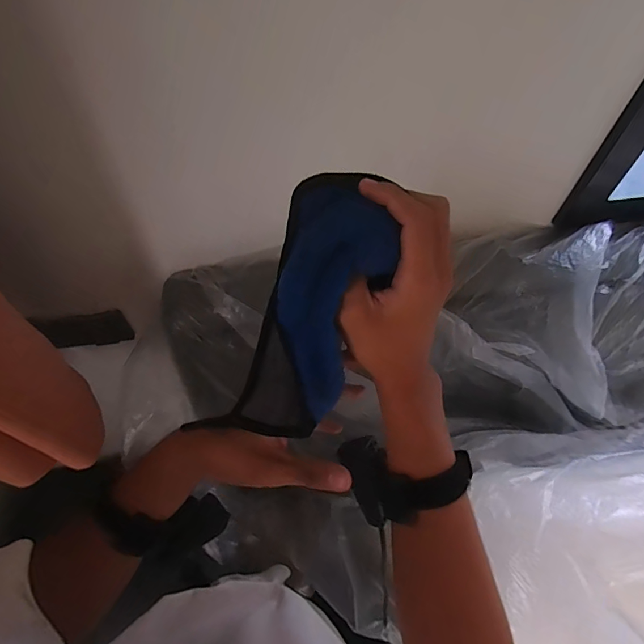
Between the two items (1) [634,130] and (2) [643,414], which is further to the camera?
(2) [643,414]

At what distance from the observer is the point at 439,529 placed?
32.5 cm

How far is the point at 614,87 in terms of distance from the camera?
1.670ft

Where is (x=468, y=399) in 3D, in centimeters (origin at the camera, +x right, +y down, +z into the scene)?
(24.7, 13.0, 72.7)

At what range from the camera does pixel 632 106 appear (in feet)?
1.670

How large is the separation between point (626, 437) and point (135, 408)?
0.827 meters

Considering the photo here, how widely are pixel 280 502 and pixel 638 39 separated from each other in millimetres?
738

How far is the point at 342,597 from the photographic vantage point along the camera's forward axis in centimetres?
56.1

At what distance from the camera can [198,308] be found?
0.574 meters

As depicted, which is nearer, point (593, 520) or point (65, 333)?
point (593, 520)

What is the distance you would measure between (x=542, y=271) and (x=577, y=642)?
0.434m

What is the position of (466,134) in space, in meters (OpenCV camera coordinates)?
(0.223, -0.290, 0.666)

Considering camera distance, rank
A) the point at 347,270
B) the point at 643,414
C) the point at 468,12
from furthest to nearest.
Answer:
the point at 643,414 > the point at 468,12 > the point at 347,270

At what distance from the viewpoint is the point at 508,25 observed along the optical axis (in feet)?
1.891

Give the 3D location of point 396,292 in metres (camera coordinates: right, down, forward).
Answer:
(0.047, -0.019, 0.272)

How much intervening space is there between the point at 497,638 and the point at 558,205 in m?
0.568

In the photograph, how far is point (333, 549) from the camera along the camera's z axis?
58.6cm

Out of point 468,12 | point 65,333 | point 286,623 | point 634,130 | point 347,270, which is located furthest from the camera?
point 65,333

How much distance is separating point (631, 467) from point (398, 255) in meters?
0.602

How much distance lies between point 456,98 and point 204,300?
0.479m

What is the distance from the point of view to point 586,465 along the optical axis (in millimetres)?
614

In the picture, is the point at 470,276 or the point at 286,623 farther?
the point at 470,276

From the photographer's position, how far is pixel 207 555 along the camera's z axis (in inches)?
31.26
